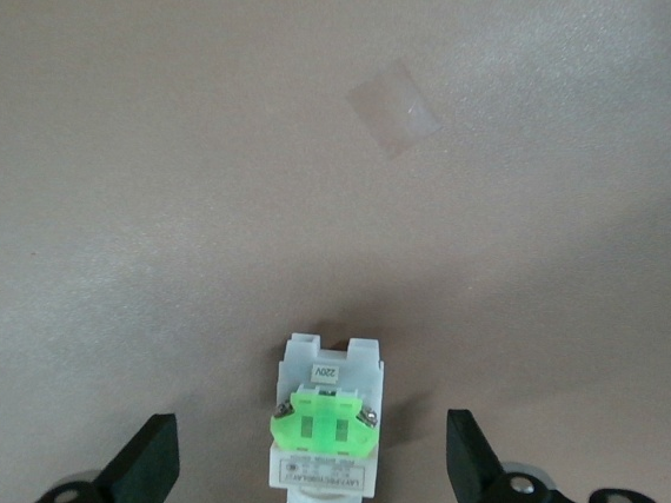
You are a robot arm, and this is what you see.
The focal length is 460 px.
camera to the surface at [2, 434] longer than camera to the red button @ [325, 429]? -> Yes.
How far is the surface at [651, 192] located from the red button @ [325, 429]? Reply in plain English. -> The surface at [651, 192] and the red button @ [325, 429] sit about 0.142 metres from each other.
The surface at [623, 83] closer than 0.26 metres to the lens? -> Yes.
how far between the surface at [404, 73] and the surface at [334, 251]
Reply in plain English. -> In the real scene, the surface at [404, 73] and the surface at [334, 251] are separated by 0.069 metres, point to point.
